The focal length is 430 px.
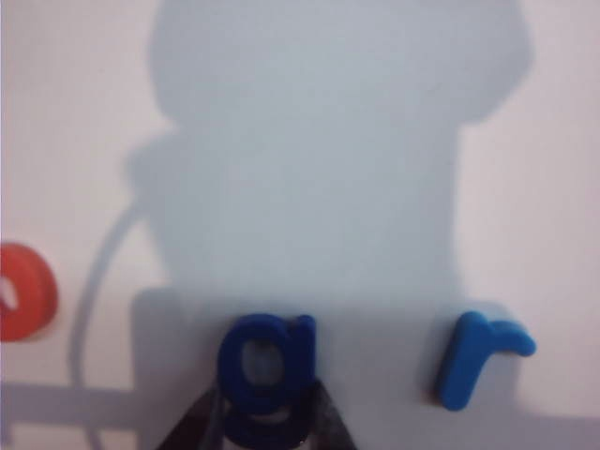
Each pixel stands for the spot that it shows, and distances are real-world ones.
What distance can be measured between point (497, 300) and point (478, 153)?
3.5 cm

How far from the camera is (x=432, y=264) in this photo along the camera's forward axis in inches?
3.99

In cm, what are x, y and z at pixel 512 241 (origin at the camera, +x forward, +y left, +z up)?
(9.9, -4.8, -0.4)

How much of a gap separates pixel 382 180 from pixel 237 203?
35 mm

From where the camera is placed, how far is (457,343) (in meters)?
0.10

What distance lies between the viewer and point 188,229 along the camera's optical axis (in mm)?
105

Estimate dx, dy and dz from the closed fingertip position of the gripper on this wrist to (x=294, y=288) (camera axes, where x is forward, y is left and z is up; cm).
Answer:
(0.9, -0.6, 2.1)

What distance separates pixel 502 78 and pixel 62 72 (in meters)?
0.10

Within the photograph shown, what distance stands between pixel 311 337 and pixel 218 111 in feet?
0.18

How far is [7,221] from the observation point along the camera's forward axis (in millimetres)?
108

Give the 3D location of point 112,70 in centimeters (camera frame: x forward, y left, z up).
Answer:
(9.9, 4.5, 3.5)

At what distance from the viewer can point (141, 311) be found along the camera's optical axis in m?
0.11

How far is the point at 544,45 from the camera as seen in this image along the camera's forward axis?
0.299 feet

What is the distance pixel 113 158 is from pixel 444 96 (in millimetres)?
78

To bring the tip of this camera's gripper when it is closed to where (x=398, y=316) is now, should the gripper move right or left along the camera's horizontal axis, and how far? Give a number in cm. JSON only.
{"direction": "right", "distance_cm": 3.2}

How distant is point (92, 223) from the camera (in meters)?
0.11

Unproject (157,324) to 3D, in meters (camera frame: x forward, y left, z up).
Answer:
(0.110, 0.038, -0.026)

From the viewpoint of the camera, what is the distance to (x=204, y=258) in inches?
4.15

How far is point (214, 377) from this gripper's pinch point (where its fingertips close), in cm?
2.1

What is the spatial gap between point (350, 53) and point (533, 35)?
3.9cm

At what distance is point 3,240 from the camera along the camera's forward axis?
4.29 inches
